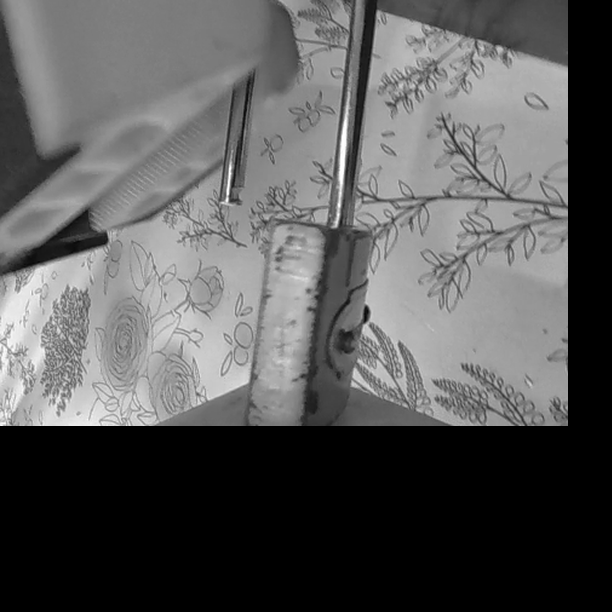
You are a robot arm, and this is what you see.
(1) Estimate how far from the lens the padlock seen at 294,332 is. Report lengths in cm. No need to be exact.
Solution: 6 centimetres
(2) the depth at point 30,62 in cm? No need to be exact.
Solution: 6 centimetres
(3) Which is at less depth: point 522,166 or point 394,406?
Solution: Point 394,406
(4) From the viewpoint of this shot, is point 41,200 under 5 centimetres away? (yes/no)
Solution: No
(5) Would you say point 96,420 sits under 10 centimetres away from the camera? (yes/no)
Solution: No
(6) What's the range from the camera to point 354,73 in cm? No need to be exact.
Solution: 7 centimetres
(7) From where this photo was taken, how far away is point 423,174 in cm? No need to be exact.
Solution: 12 centimetres
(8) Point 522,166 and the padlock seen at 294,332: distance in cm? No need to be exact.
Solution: 7 centimetres
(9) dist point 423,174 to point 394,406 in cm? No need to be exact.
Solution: 6 centimetres
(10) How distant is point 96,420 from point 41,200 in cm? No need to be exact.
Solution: 17 centimetres
